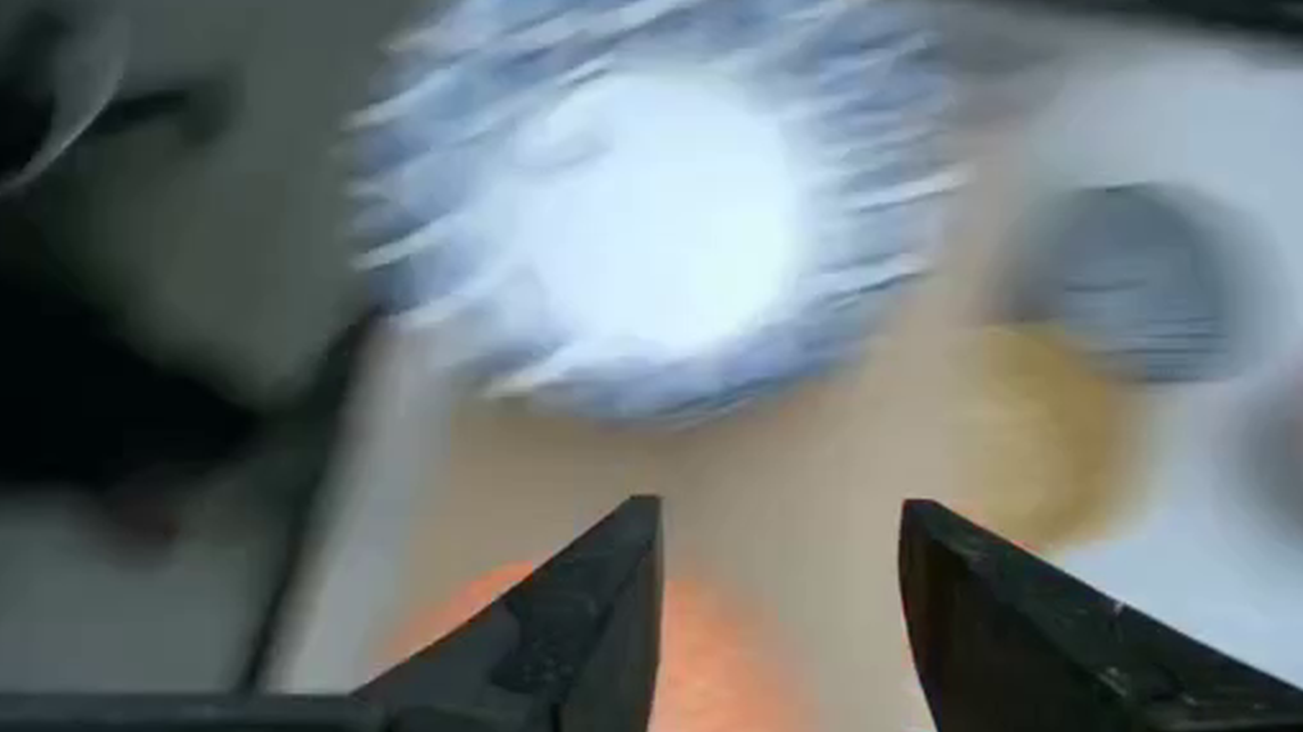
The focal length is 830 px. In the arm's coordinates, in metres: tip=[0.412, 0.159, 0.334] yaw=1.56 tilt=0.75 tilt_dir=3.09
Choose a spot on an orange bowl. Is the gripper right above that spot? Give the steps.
Orange bowl: pixel (735, 694)
Where the gripper would land: (693, 674)
Error right in the image ≈ 0.021 m
Error up in the image ≈ -0.009 m
Image right, in the arm's axes = (cos(yaw), sin(yaw)) = (cos(1.56), sin(1.56)) = (0.011, 1.000)
Image up, in the arm's axes = (-sin(yaw), cos(yaw)) = (-1.000, 0.011)
Move = error right × image right + error up × image up = 0.021 × (0.011, 1.000) + (-0.009) × (-1.000, 0.011) = (0.009, 0.021) m
New position = tip + move = (0.412, 0.159) + (0.009, 0.021) = (0.421, 0.180) m
Distance to move = √(0.009² + 0.021²) = 0.023 m
Lined up (within 0.02 m)? 0.023 ≥ 0.02, so no
